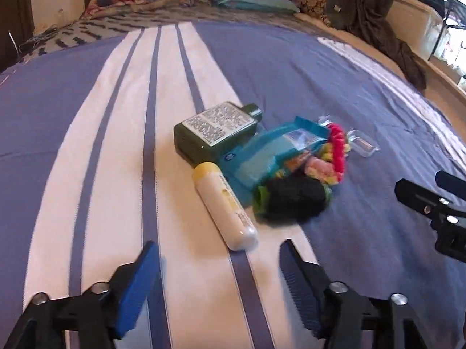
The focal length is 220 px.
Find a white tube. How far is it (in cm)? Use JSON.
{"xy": [224, 213], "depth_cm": 12.9}
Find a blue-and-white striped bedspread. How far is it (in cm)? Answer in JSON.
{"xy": [38, 128], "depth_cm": 20.4}
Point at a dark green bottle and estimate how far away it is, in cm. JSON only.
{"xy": [217, 132], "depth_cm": 16.3}
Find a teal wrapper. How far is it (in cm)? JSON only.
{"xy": [256, 160], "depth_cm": 15.1}
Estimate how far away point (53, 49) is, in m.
0.51
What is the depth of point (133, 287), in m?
0.08
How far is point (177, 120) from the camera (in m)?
0.21
